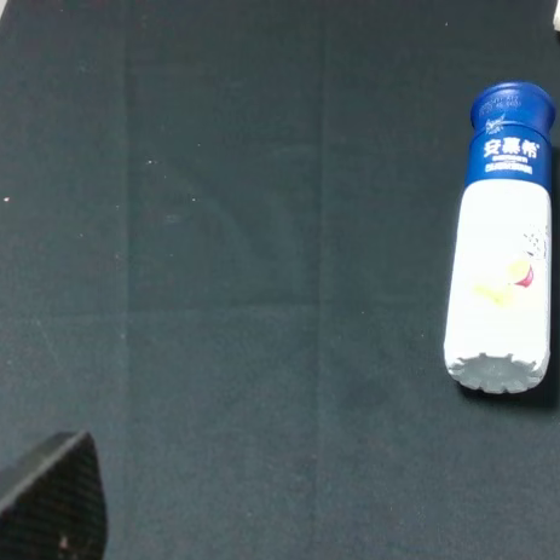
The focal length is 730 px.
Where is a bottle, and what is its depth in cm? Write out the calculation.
Position in the image: (497, 321)
Edge pixels: (456, 236), (549, 238)
Size in the image = √((549 - 456)² + (238 - 236)²) = 93 px
Real size ≈ 4.7 cm
Distance = focal length · real size / size in the image = 730 · 4.7 / 93 = 36.9 cm
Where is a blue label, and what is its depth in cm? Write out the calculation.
Position in the image: (506, 151)
Edge pixels: (470, 152), (551, 158)
Size in the image = √((551 - 470)² + (158 - 152)²) = 81 px
Real size ≈ 4.4 cm
Distance = focal length · real size / size in the image = 730 · 4.4 / 81 = 39.7 cm
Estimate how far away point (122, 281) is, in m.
0.41
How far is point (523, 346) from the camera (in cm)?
33.7
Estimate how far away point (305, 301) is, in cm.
39.8
